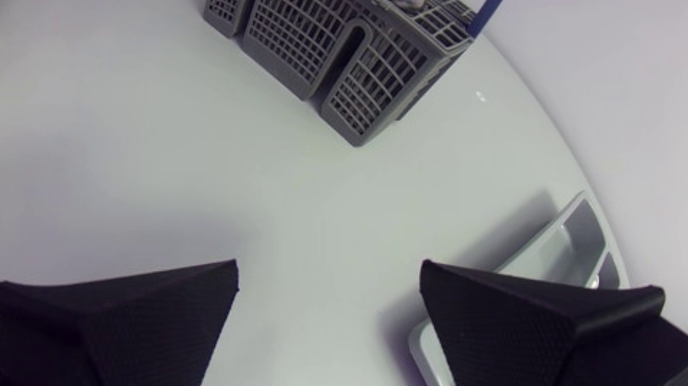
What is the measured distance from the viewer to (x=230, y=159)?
0.723ft

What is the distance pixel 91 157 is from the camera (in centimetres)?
17.0

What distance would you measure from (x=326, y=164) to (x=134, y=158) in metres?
0.145

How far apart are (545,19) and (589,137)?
0.879ft

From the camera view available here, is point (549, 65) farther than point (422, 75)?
Yes

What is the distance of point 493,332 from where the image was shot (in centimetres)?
6.4

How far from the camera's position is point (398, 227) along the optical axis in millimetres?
261

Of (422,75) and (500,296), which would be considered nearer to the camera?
(500,296)

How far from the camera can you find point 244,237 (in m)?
0.200

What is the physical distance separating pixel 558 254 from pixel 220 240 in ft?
1.321

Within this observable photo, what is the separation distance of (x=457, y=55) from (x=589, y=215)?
32.2 cm

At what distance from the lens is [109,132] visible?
184 millimetres

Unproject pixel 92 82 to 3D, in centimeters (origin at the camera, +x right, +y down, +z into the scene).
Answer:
(-19.8, -8.6, 19.0)

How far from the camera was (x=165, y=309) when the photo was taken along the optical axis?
5.8cm

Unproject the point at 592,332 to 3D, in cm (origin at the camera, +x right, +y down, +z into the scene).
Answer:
(4.0, 2.3, 3.8)

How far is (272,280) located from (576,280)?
0.337 metres

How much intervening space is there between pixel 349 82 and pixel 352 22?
0.048 m

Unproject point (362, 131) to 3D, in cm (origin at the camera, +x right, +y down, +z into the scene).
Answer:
(1.5, -5.0, 26.2)

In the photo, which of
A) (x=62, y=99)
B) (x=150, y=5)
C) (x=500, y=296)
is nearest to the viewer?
(x=500, y=296)

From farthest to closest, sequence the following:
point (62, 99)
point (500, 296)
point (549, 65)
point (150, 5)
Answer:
point (549, 65)
point (150, 5)
point (62, 99)
point (500, 296)

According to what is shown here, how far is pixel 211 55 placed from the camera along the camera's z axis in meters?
0.256

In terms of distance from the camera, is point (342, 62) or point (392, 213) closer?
point (342, 62)

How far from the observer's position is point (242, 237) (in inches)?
7.86
